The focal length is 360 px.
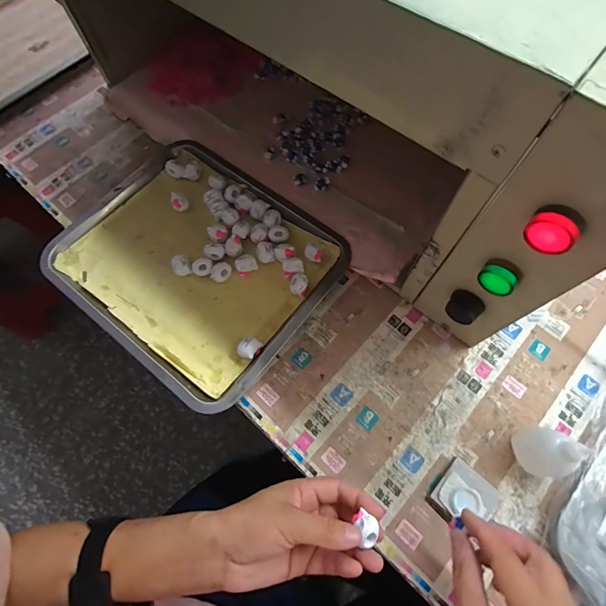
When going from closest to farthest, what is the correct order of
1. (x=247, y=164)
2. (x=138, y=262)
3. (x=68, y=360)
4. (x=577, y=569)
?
(x=577, y=569), (x=138, y=262), (x=247, y=164), (x=68, y=360)

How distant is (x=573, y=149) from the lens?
0.615ft

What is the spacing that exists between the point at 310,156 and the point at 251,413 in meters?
0.343

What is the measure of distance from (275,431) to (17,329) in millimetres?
1203

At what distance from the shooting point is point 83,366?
3.661 feet

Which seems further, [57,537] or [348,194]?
[348,194]

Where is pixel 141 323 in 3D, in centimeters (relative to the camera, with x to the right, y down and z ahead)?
(-19.2, 2.5, 42.7)

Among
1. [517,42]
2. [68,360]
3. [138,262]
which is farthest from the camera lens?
[68,360]

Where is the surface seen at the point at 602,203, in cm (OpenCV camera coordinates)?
(16.5, -5.5, 19.8)

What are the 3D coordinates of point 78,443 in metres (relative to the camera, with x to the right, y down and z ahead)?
(-0.658, 0.412, 1.054)

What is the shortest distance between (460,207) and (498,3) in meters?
0.119

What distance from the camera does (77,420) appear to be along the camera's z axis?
1074mm

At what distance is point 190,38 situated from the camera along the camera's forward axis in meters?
0.559

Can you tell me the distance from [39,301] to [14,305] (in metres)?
0.072

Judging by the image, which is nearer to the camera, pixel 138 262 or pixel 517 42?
pixel 517 42

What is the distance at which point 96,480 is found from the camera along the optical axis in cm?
102.0

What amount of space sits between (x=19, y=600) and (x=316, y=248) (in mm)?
410

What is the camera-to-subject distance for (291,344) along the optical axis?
41.4 cm

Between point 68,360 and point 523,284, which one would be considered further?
point 68,360

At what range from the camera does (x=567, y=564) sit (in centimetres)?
31.6

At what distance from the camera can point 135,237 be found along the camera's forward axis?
1.551 feet

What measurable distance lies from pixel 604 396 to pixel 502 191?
0.294 metres

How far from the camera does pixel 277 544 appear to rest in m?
0.276
